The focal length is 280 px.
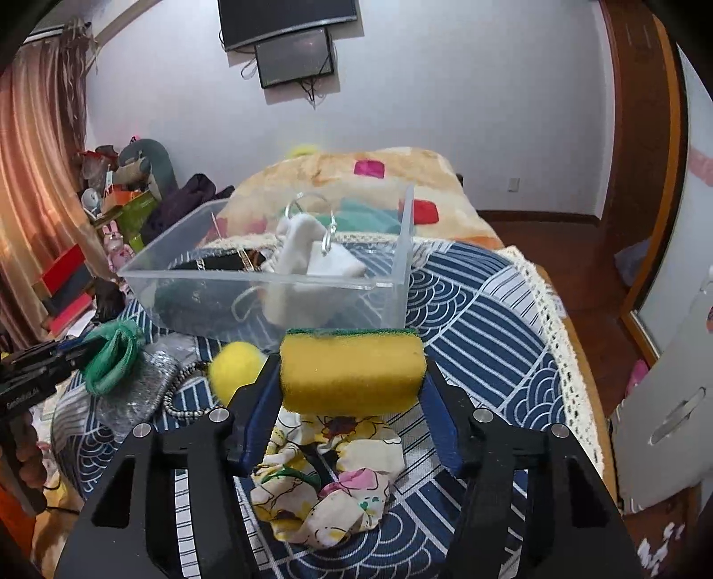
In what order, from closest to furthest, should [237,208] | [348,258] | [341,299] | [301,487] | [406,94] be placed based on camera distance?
[301,487]
[341,299]
[348,258]
[237,208]
[406,94]

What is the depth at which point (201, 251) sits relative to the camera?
12.22 inches

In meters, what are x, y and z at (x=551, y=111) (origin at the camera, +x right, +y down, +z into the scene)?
(1.249, -1.136, 1.056)

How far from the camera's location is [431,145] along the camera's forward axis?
134.4 centimetres

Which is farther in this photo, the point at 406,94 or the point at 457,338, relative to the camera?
the point at 406,94

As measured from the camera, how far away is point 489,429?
6.6 centimetres

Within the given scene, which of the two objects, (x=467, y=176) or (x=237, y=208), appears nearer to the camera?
(x=237, y=208)

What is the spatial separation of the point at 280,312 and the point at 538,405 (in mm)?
174

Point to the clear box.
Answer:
(268, 285)

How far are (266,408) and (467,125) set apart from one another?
1.68 metres

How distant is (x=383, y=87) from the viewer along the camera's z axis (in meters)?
1.15

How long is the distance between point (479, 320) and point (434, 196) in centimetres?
49.5

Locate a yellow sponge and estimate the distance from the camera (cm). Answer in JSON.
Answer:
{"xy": [352, 370], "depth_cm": 10.8}

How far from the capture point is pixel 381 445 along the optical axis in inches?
4.86

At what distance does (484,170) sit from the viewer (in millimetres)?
1402

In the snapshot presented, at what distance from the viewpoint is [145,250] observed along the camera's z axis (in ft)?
0.74

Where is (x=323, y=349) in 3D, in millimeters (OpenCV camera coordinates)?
(-11, 23, 115)

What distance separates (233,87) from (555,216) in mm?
2261

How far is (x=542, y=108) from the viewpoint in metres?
1.06
